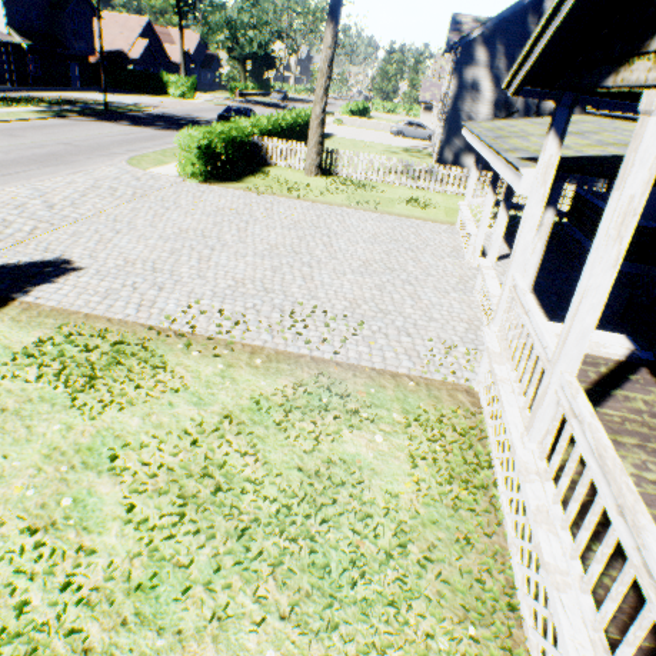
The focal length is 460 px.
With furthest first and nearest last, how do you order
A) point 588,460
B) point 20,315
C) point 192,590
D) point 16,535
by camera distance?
point 20,315 > point 16,535 > point 192,590 > point 588,460

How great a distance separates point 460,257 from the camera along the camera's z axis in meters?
13.0

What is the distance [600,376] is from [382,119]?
62.0 meters

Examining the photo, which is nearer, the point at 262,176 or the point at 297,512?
the point at 297,512

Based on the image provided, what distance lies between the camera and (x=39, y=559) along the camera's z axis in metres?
4.46

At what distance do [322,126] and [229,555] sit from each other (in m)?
18.7

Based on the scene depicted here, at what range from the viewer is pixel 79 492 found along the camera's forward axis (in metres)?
5.13

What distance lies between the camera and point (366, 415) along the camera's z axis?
655 centimetres

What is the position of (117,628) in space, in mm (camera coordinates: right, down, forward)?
(-1687, 2410, 4068)

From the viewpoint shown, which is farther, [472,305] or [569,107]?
[472,305]

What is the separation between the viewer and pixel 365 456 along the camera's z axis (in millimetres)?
5942

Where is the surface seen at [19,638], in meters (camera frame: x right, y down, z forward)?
(-2.39, 2.39, 3.96)

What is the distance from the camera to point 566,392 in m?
4.06

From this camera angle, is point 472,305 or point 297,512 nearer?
point 297,512

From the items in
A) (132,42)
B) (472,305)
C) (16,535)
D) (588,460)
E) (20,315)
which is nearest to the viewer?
(588,460)

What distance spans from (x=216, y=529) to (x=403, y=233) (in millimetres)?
11477

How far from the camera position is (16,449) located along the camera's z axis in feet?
18.2

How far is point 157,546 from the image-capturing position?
463 centimetres

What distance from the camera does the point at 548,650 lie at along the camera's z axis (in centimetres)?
382

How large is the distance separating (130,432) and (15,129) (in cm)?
2333

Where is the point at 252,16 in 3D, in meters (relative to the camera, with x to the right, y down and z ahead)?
(-11.06, -45.96, 64.03)

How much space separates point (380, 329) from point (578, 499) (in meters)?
5.42

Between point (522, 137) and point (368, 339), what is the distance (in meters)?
5.70
